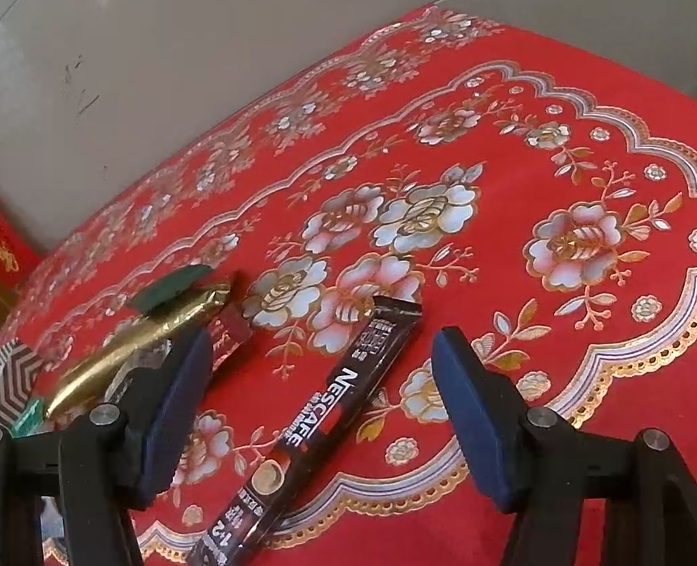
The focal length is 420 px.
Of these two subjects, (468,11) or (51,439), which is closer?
(51,439)

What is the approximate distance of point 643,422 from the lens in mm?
104

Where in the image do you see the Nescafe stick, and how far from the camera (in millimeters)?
(320, 435), 153 millimeters

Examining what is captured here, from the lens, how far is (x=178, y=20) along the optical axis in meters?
0.479

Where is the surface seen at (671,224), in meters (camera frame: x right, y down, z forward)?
(0.135, -0.019, 0.136)

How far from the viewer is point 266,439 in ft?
0.572

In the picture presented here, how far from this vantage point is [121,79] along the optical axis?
514 mm

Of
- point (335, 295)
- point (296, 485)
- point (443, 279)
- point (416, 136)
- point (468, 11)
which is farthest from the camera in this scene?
point (468, 11)

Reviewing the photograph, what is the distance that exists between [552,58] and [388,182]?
16.8 cm

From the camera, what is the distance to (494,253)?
0.181 meters

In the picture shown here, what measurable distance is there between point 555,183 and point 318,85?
0.369 m

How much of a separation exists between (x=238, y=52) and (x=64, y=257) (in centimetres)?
42.2

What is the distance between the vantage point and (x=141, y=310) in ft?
0.830

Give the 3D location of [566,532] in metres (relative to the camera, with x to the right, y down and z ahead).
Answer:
(0.034, 0.040, 0.051)

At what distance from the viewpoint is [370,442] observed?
0.152 meters

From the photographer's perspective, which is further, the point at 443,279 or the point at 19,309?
the point at 19,309

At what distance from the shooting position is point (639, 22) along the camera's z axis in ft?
1.800

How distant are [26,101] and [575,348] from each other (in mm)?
772
